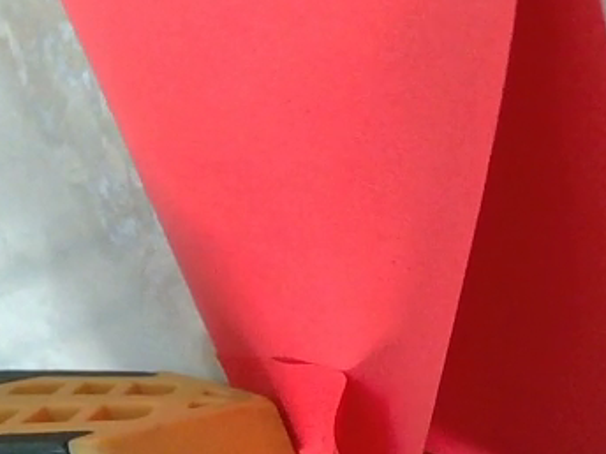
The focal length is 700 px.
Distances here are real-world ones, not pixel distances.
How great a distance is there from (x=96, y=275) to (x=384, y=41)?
5.03 inches

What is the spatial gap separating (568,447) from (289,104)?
5.9 centimetres

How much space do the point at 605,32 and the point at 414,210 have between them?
0.034 m

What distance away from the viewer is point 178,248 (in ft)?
0.472

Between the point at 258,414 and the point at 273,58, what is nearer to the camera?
the point at 273,58

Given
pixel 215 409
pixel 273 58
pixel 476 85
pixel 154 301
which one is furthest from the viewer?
pixel 154 301

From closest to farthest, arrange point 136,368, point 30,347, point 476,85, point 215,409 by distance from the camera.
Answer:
point 476,85 → point 215,409 → point 136,368 → point 30,347

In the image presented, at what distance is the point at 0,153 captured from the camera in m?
0.211

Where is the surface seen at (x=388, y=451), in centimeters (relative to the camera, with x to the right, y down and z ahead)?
(1.3, 3.4, 10.5)

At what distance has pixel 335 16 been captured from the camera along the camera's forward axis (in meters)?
0.087

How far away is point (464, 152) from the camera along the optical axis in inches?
3.10

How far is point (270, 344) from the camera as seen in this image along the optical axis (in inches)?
5.13

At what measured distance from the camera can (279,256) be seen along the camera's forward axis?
11.7cm

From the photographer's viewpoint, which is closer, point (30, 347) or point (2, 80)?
point (2, 80)

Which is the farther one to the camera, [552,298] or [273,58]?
[273,58]

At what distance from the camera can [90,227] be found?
178 mm

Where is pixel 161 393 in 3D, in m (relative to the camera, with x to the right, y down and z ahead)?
(-0.029, 0.035, 0.147)

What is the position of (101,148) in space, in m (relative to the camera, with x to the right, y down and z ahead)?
(-0.044, -0.017, 0.155)

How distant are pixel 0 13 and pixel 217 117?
3.32 inches

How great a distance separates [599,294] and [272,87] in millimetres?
55

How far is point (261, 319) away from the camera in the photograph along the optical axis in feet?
0.424

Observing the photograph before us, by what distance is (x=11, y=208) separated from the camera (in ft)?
0.727

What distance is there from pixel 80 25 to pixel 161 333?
0.236 ft
